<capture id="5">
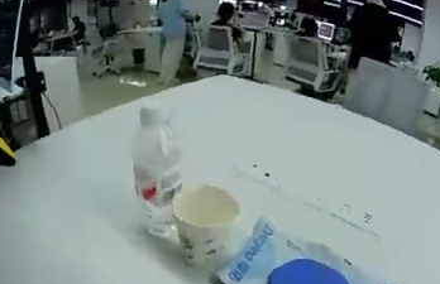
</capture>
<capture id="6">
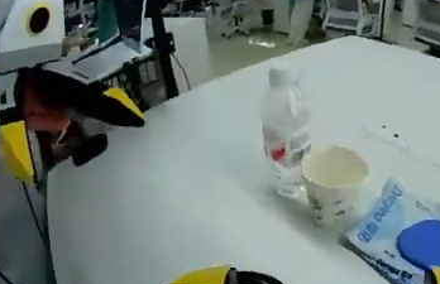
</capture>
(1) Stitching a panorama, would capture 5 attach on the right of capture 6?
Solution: yes
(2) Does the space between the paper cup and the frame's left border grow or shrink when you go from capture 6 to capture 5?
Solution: shrink
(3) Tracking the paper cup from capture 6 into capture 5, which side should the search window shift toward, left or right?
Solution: left
